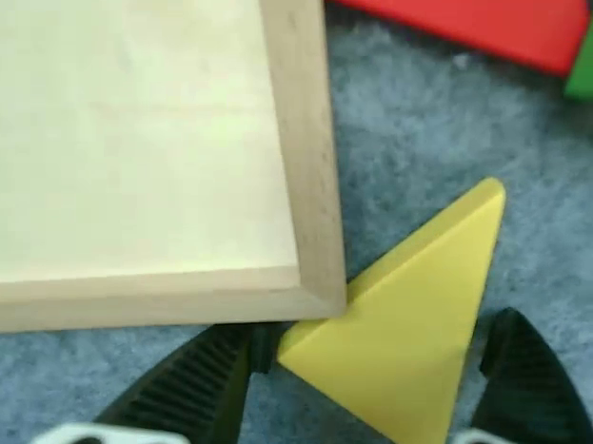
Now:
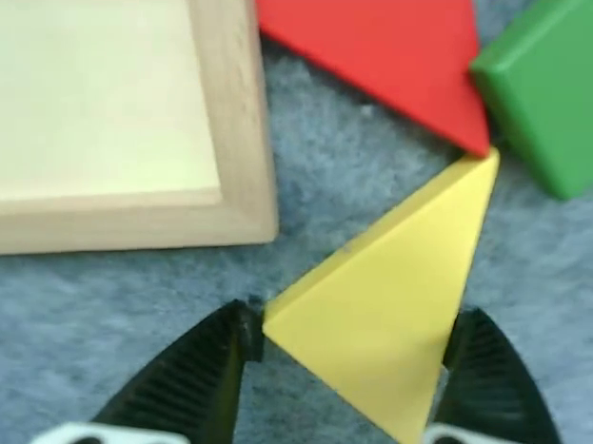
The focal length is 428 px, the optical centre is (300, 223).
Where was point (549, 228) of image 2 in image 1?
out of view
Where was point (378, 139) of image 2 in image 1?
[470, 87]
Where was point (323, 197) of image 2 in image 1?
[417, 163]
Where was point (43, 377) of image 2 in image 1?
hidden
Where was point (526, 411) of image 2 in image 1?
on the gripper
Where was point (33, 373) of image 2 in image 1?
hidden
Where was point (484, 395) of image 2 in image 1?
on the gripper
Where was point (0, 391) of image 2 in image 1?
hidden
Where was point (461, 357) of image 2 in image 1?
on the gripper
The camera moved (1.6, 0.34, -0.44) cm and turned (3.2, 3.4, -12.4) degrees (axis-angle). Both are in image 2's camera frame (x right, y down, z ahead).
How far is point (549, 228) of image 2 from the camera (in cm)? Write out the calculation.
In image 1: out of view, so can't triangulate
Estimated depth ≈ 10.0 cm
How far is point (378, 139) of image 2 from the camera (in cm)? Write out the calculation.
In image 1: (470, 87)
Lens distortion: small
Without the rotation = (470, 87) rotated by (-3.2, -3.4, 12.4) degrees = (461, 151)
Parallax in x = 461 − 378 = 83 px
Pixels from centre = 461 − 300 = 161 px
Depth = (focal length × move right − pixels from centre × move ahead) ÷ parallax = (428 × 1.6 − 161 × (-0.44)) ÷ 83 = (684.8 − (-70.84)) ÷ 83 = 755.64 ÷ 83 = 9.1 cm
